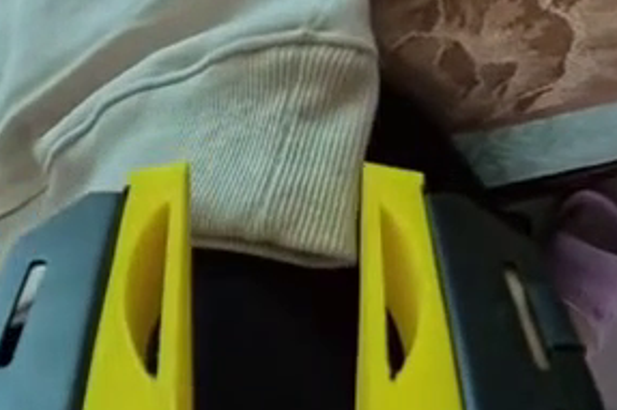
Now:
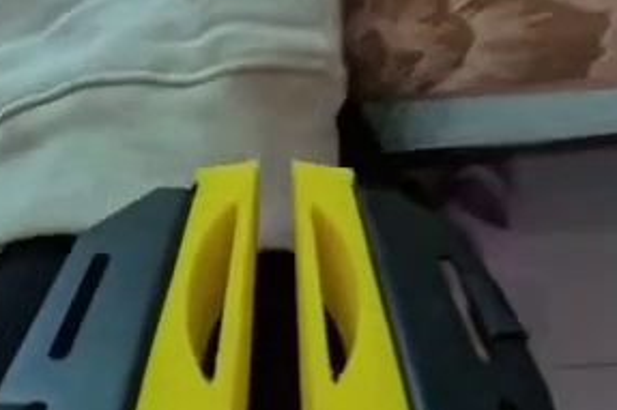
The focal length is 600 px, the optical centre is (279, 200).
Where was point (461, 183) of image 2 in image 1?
[572, 210]
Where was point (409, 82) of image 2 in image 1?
[504, 102]
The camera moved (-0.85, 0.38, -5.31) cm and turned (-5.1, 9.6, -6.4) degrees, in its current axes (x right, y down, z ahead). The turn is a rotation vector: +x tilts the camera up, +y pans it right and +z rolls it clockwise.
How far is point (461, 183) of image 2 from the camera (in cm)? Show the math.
In image 1: (572, 210)
Lens distortion: too large to triangulate
Estimated depth: about 87.7 cm
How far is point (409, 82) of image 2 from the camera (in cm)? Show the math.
In image 1: (504, 102)
Lens distortion: too large to triangulate
Estimated depth: about 41.6 cm
